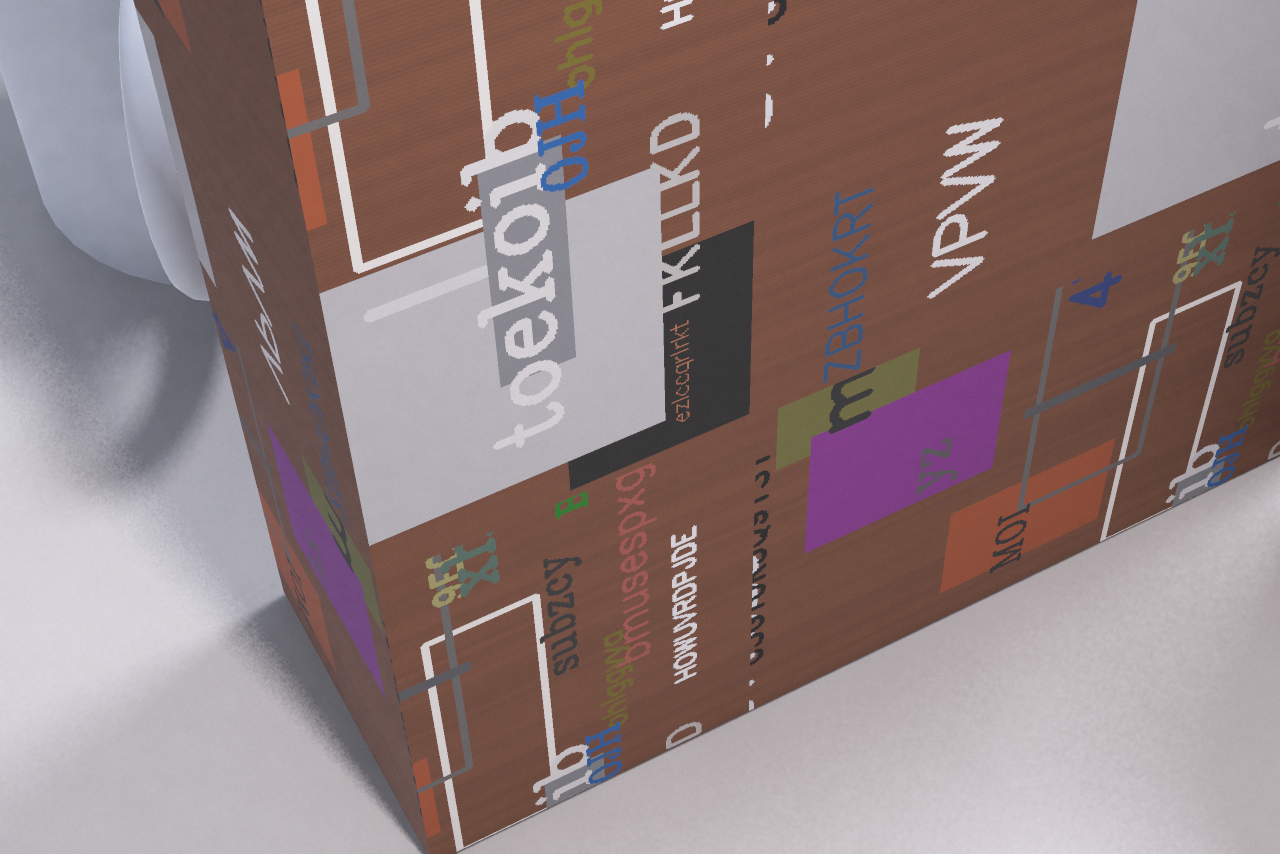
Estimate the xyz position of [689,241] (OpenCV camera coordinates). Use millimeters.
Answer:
(5, -20, 217)

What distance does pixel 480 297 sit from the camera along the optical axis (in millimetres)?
207

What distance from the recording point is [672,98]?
7.94 inches

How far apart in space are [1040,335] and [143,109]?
0.129 metres

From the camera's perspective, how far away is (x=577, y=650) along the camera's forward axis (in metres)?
0.259

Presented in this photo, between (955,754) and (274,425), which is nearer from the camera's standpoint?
(274,425)

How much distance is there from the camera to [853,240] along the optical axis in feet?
0.758

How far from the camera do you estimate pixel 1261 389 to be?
304 millimetres

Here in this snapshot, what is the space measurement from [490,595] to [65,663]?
0.091 metres

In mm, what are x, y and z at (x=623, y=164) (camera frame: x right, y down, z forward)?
(-2, -27, 204)

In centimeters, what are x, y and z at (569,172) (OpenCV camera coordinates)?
(-0.7, -2.5, 20.1)

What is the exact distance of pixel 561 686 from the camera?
0.262 m

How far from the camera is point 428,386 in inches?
8.34

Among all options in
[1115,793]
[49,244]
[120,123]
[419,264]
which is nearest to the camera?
[419,264]

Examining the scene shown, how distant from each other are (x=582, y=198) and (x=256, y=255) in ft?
0.127

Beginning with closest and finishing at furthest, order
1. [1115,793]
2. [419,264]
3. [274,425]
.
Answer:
[419,264] → [274,425] → [1115,793]

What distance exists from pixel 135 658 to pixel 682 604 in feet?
0.295

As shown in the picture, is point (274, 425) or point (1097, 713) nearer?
point (274, 425)

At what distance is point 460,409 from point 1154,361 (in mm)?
113

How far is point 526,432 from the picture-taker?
22.5 cm

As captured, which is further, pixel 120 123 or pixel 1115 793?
pixel 120 123

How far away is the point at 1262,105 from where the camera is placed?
25.4cm

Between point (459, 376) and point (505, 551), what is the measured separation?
0.032 metres
